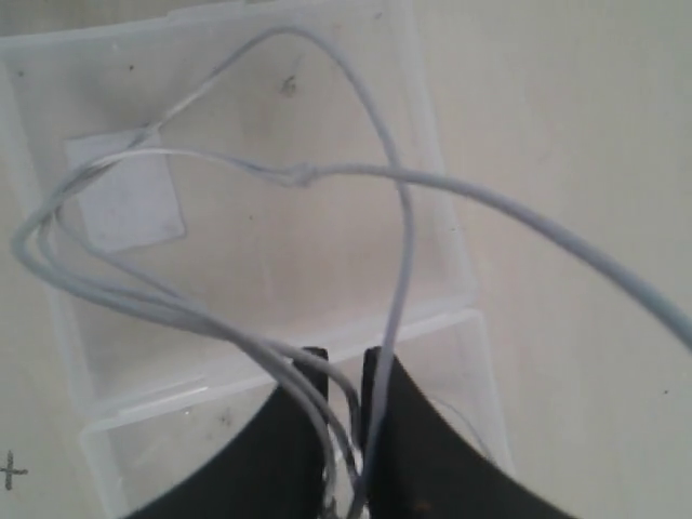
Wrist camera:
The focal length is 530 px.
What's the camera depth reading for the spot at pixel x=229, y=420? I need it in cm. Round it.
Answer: roughly 15 cm
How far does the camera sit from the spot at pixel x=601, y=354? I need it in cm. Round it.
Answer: roughly 18 cm
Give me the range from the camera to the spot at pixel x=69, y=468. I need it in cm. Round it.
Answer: roughly 14 cm
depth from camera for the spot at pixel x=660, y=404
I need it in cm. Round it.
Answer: roughly 18 cm
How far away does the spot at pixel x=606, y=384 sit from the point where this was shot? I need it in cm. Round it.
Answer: roughly 18 cm
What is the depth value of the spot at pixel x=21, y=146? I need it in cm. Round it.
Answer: roughly 14 cm
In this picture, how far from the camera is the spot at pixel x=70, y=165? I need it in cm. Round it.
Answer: roughly 14 cm
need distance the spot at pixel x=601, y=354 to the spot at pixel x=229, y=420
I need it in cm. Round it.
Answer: roughly 12 cm
